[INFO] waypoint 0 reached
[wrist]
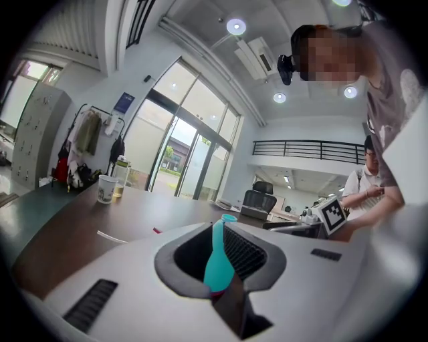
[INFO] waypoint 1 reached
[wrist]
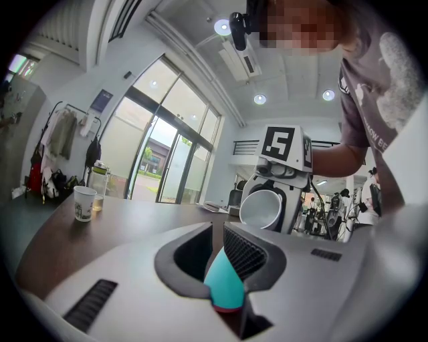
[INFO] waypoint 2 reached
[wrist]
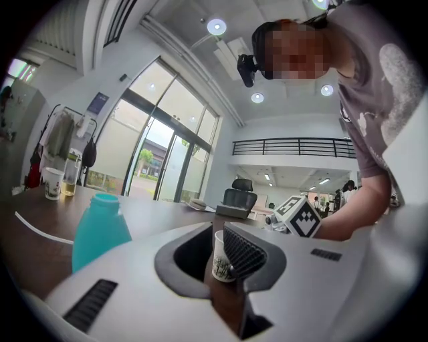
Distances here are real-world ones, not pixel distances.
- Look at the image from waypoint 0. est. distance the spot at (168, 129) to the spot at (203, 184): 2.07 m.
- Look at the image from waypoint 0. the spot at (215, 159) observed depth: 3.68 m.
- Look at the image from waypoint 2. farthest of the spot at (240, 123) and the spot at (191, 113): The spot at (240, 123).
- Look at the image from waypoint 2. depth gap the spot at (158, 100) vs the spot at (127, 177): 0.33 m.
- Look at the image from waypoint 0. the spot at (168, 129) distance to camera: 2.48 m.
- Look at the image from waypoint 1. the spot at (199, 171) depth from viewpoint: 3.74 m.
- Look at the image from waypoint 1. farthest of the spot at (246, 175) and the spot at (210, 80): The spot at (246, 175).
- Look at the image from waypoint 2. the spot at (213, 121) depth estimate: 4.20 m.
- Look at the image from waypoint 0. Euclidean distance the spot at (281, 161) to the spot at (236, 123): 2.52 m.
